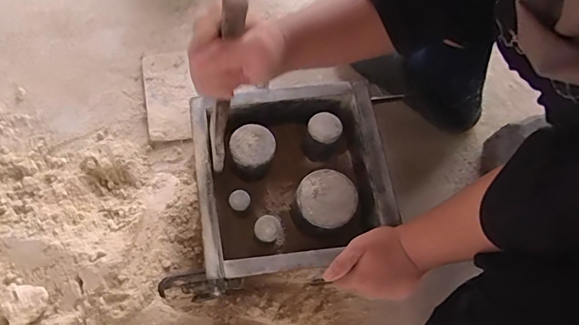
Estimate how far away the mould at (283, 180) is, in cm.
53.8
